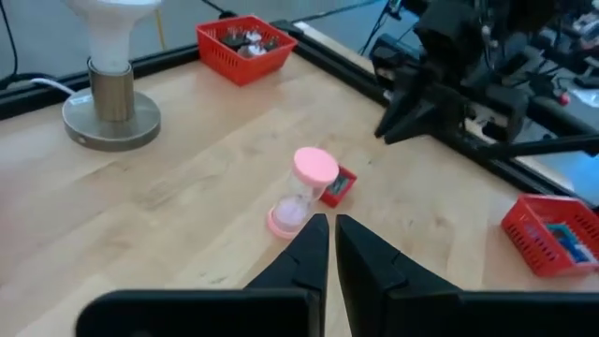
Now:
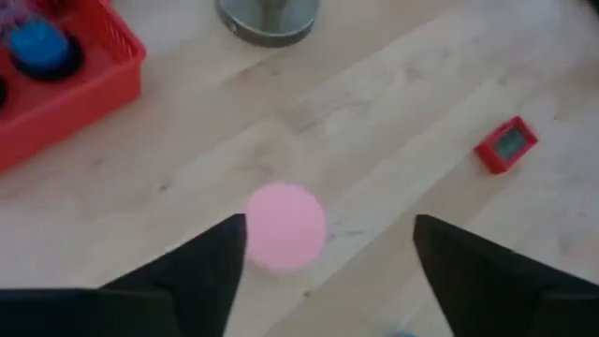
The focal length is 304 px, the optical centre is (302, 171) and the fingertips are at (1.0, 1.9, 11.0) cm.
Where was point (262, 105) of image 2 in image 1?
[115, 194]
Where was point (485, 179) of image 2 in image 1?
[327, 211]
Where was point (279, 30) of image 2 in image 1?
[129, 135]
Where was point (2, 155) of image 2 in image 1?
out of view
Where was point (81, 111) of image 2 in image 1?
out of view
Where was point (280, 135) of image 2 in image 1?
[133, 215]
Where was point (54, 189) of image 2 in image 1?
out of view
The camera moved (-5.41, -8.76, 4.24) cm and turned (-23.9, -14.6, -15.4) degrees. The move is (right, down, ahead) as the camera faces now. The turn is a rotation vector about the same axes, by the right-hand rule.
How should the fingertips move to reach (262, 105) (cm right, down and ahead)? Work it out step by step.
Same point in image 1: (115, 194)
Lens distortion: small
With the camera's turn undone = (115, 194) rotated by (23.9, 14.6, 15.4) degrees = (216, 28)
Parallax in y = 28 − 105 = -77 px
Pixels from centre = 28 − 171 = -143 px
Depth = (focal length × move down − pixels from centre × move ahead) / parallax = (304 × (-8.76) − (-143) × 4.24) / (-77) = (-2663.04 − (-606.32)) / (-77) = -2056.72 / (-77) = 26.7 cm
Right of the camera = (x − centre x) × depth / focal length = (262 − 302) × 26.7 / 304 = -3.5 cm
Down from the camera = (y − centre y) × depth / focal length = (105 − 171) × 26.7 / 304 = -5.8 cm
From the fingertips = (right, down, depth) − fingertips = (-3.5, -5.8, 26.7) − (1.0, 1.9, 11.0) = (-4.5, -7.7, 15.7) cm
Would closing now pinch that exact spot? no
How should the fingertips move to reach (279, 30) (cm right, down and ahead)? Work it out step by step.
Same point in image 1: (129, 135)
Lens distortion: small
With the camera's turn undone = (129, 135) rotated by (23.9, 14.6, 15.4) degrees = (234, -37)
Parallax in y = -37 − 30 = -67 px
Pixels from centre = -37 − 171 = -208 px
Depth = (focal length × move down − pixels from centre × move ahead) / parallax = (304 × (-8.76) − (-208) × 4.24) / (-67) = (-2663.04 − (-881.92)) / (-67) = -1781.12 / (-67) = 26.6 cm
Right of the camera ≈ -2.0 cm
Down from the camera ≈ -12.5 cm
From the fingertips = (right, down, depth) − fingertips = (-2.0, -12.5, 26.6) − (1.0, 1.9, 11.0) = (-3.0, -14.4, 15.6) cm
Would closing now pinch that exact spot? no
